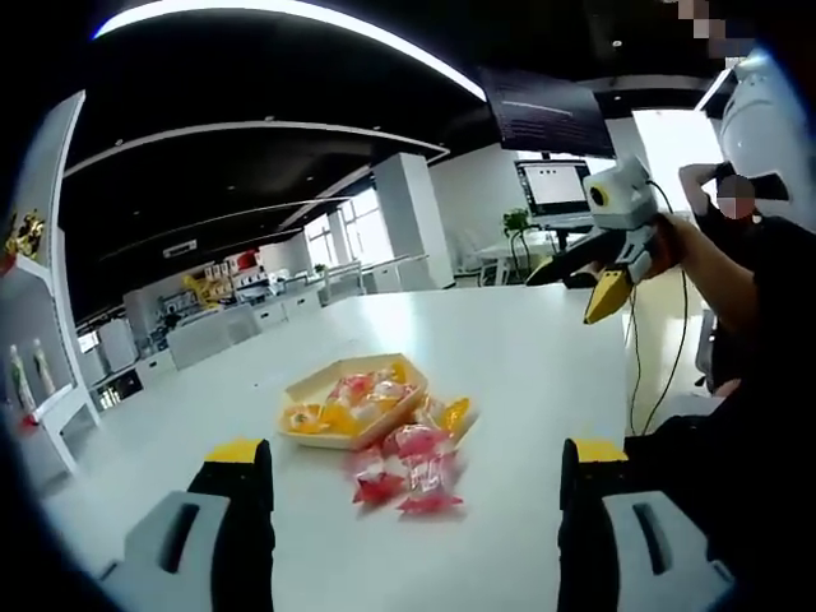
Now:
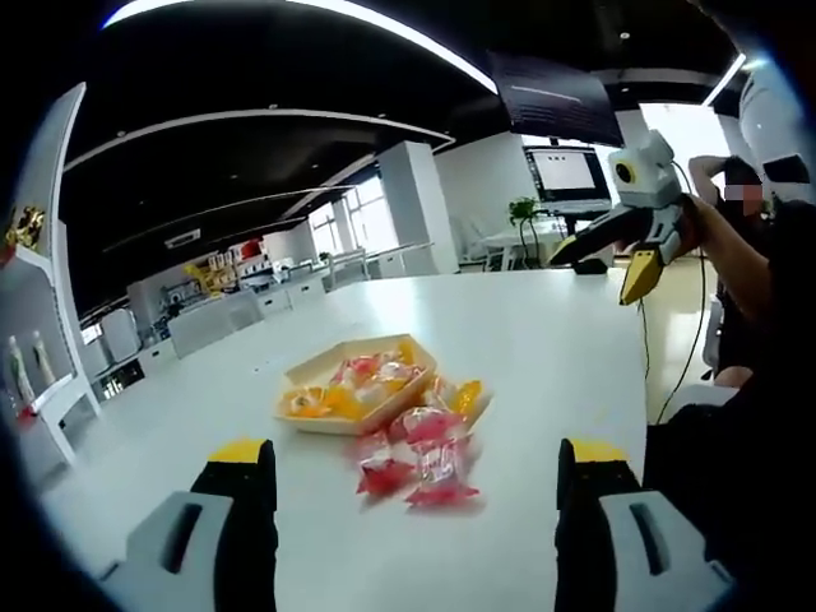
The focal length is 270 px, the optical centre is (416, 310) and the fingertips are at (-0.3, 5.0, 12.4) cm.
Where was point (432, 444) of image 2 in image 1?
[420, 458]
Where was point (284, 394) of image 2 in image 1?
[284, 411]
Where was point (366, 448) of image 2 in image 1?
[361, 461]
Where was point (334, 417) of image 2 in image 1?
[332, 433]
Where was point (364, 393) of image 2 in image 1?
[359, 411]
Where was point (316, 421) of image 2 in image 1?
[315, 437]
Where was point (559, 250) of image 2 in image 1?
[536, 271]
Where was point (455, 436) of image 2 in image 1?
[442, 451]
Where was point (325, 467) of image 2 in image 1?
[324, 478]
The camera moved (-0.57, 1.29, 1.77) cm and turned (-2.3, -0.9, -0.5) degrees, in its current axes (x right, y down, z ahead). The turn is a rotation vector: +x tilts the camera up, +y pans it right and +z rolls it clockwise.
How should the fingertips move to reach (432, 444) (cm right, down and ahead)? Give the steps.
In image 1: (420, 458)
Lens distortion: too large to triangulate
Depth by eye ~ 18.7 cm
Right of the camera ~ 1.2 cm
Down from the camera ~ 10.1 cm
Offset = (right, down, depth) - fingertips = (1.2, 10.1, 18.7) - (-0.3, 5.0, 12.4) = (1.5, 5.1, 6.3) cm
If I closed now, would that point be between the fingertips? no
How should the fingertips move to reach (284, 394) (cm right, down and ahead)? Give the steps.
In image 1: (284, 411)
Lens distortion: too large to triangulate
Depth by eye ~ 29.5 cm
Right of the camera ~ -16.3 cm
Down from the camera ~ 10.4 cm
Offset = (right, down, depth) - fingertips = (-16.3, 10.4, 29.5) - (-0.3, 5.0, 12.4) = (-16.0, 5.4, 17.1) cm
If I closed now, would that point be between the fingertips? no
